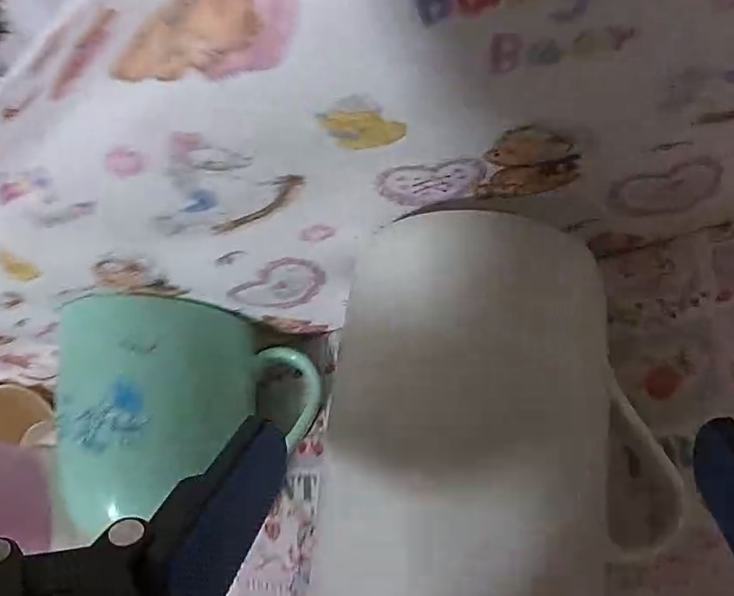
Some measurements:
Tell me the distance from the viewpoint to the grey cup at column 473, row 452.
10.7 centimetres
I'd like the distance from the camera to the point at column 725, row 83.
8.8 centimetres
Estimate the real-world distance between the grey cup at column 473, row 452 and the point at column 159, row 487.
11.8 centimetres
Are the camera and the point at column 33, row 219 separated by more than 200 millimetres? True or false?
false
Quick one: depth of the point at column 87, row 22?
13.5 centimetres
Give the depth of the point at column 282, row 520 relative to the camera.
21.4 centimetres
